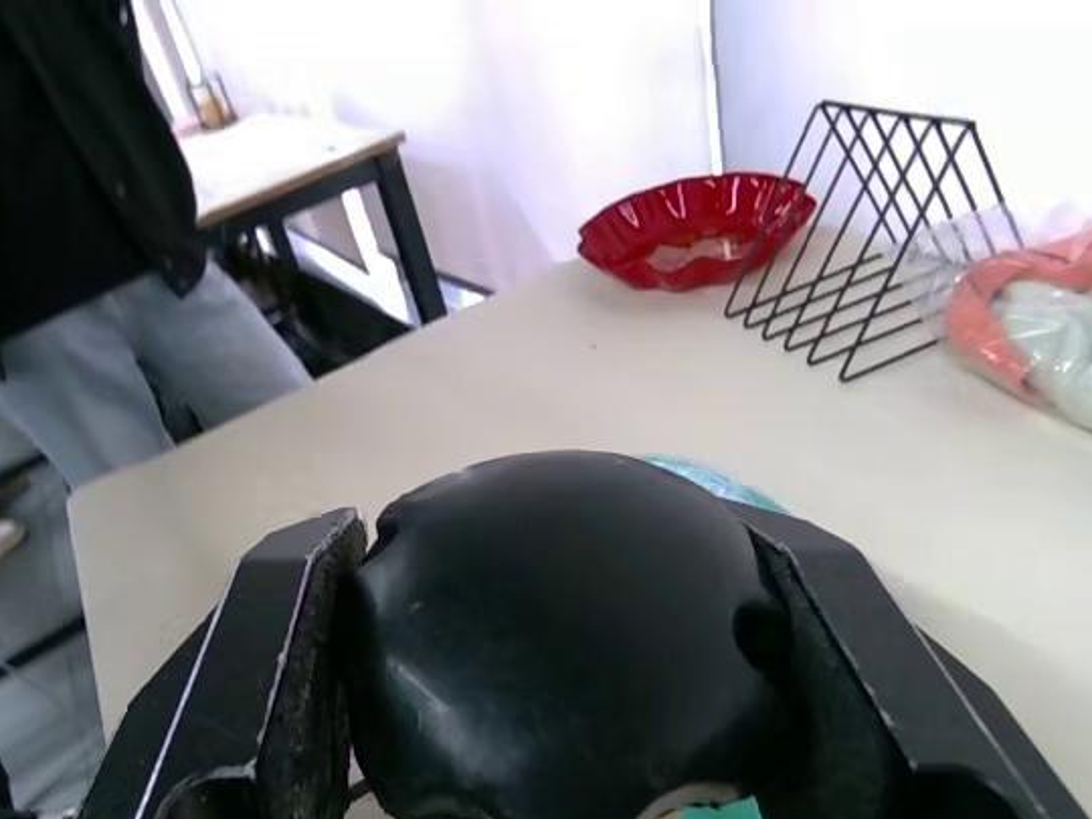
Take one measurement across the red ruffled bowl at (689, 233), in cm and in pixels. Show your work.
True size: about 22.9 cm
Edge pixels: (581, 253), (814, 211)
Size in pixels = sqrt((814 - 581)^2 + (253 - 211)^2) = 237 px
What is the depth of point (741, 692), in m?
0.07
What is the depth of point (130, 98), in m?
0.94
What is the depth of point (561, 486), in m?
0.08
